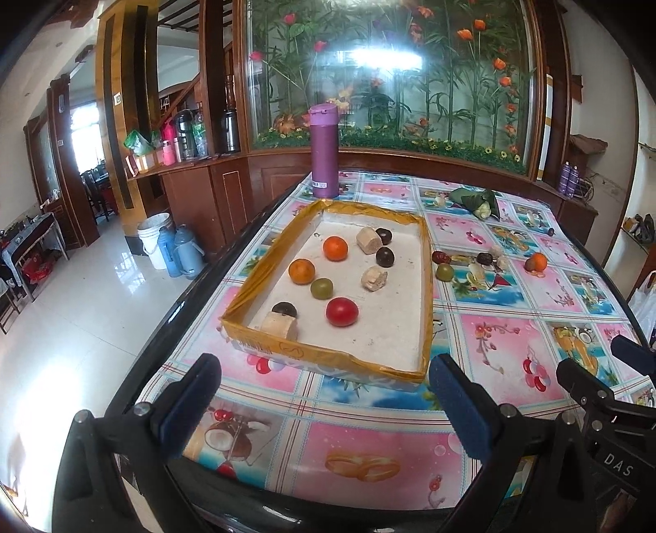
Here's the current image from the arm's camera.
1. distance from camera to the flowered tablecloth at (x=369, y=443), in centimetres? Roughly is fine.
16
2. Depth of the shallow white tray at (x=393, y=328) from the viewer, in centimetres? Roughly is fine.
25
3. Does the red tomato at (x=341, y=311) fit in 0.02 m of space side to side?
Nope.
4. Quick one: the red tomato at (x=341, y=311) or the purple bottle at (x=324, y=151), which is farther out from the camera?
purple bottle
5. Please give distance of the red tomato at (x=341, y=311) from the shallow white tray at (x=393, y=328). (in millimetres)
60
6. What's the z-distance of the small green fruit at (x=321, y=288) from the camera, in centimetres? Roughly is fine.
28
